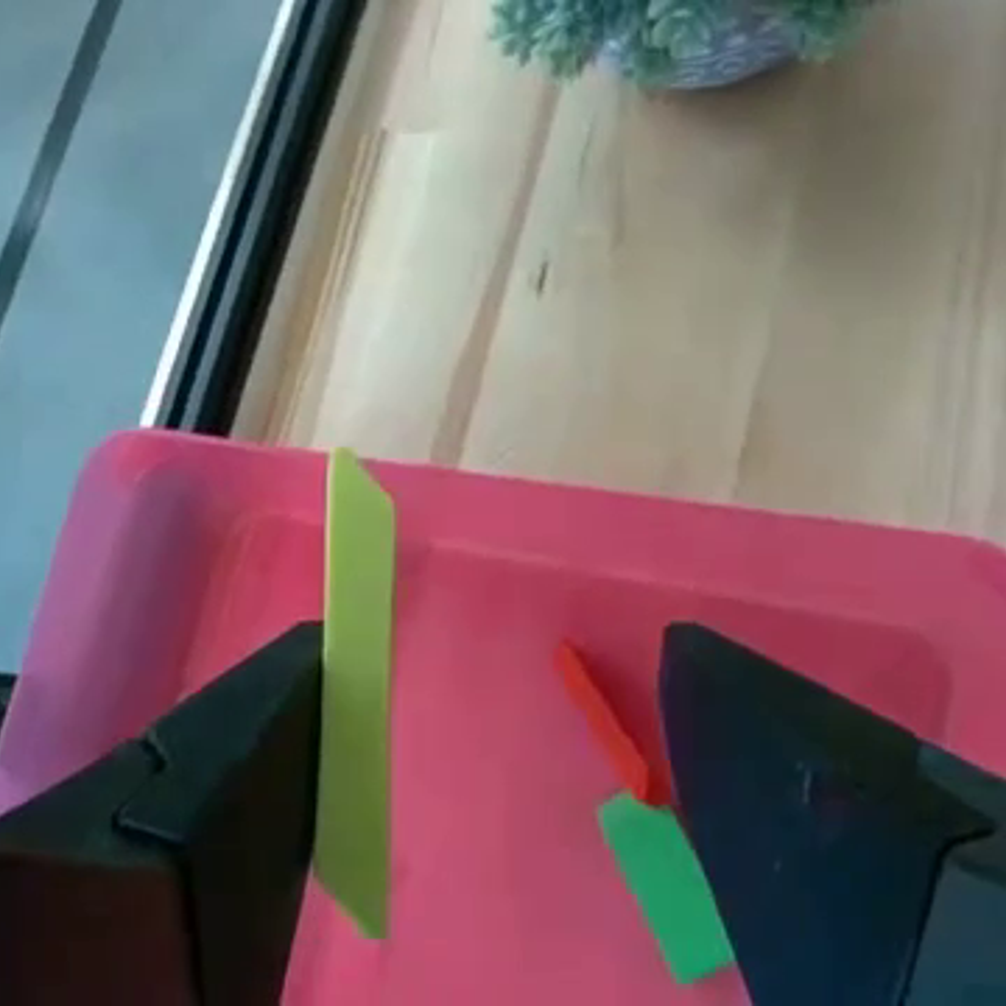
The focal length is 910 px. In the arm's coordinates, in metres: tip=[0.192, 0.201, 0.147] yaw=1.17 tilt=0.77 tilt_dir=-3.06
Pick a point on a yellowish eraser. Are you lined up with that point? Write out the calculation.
Yellowish eraser: pixel (359, 697)
Spot straight below the gripper: (711, 742)
Gap right in the image: about -0.011 m
Gap up in the image: about -0.005 m (measured parallel to the ground, though from here the point appears above the landing spot)
Image right, in the arm's axes = (cos(yaw), sin(yaw)) = (cos(1.17), sin(1.17)) = (0.390, 0.921)
Image up, in the arm's axes = (-sin(yaw), cos(yaw)) = (-0.921, 0.390)
Move = gap right * image right + gap up * image up = -0.011 * (0.390, 0.921) + (-0.005) * (-0.921, 0.390) = (0.000, -0.012) m
Goal = tip + move = (0.192, 0.201) + (0.000, -0.012) = (0.192, 0.189) m
Distance to move = sqrt(0.000^2 + (-0.012)^2) = 0.012 m
Lined up (within 0.02 m)? 0.012 < 0.02, so yes
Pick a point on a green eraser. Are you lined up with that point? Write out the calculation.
Green eraser: pixel (666, 881)
Spot straight below the gripper: (711, 742)
Gap right in the image: about -0.014 m
Gap up in the image: about -0.035 m
Image right, in the arm's axes = (cos(yaw), sin(yaw)) = (cos(1.17), sin(1.17)) = (0.390, 0.921)
Image up, in the arm's axes = (-sin(yaw), cos(yaw)) = (-0.921, 0.390)
Move = gap right * image right + gap up * image up = -0.014 * (0.390, 0.921) + (-0.035) * (-0.921, 0.390) = (0.027, -0.027) m
Goal = tip + move = (0.192, 0.201) + (0.027, -0.027) = (0.219, 0.174) m
Distance to move = sqrt(0.027^2 + (-0.027)^2) = 0.038 m
Lined up (within 0.02 m)? 0.038 >= 0.02, so no
